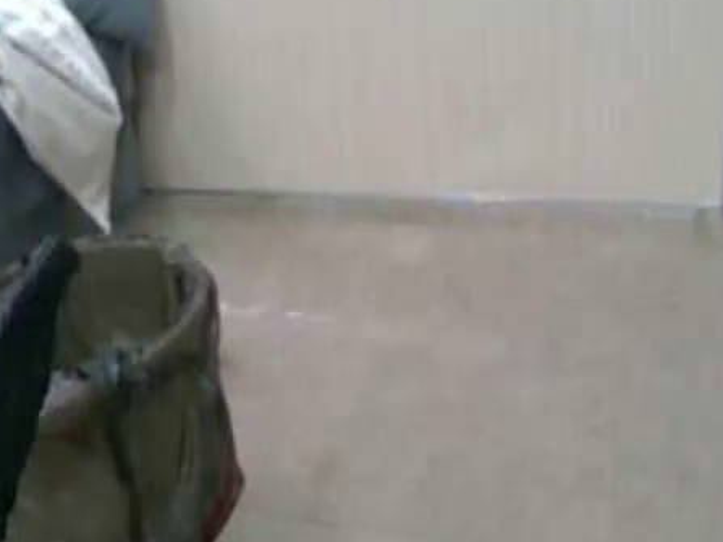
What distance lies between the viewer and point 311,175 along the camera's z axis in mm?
1663

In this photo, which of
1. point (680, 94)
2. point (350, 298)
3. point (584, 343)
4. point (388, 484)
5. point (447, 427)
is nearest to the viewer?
point (388, 484)

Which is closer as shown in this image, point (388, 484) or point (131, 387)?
point (131, 387)

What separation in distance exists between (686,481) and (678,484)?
1.1 centimetres

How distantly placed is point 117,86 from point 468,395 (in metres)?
0.955

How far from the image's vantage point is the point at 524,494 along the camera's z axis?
0.854m

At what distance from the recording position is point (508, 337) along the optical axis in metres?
1.140

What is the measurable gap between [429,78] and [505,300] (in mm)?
443

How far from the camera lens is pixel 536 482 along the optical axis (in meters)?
0.868

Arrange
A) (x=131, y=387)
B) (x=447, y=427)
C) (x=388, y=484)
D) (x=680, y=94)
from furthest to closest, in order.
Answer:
(x=680, y=94) → (x=447, y=427) → (x=388, y=484) → (x=131, y=387)

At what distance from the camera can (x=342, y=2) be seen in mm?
1547

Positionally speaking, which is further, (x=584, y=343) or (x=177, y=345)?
(x=584, y=343)

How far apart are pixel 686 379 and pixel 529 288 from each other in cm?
29.9

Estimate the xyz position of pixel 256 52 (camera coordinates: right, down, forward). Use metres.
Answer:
(-0.213, -0.332, 1.625)

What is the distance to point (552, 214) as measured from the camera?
1484 mm

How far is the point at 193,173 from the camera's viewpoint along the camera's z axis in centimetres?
174.6

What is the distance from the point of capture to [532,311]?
1.197 metres

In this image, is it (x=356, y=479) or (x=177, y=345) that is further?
(x=356, y=479)

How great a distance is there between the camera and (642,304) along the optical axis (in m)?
1.176

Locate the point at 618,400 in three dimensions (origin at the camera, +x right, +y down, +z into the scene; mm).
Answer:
(319, 121, 985)

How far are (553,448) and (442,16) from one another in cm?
77.8

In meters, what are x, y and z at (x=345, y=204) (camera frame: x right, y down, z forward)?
(-0.032, -0.101, 1.632)

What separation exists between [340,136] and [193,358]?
40.85 inches
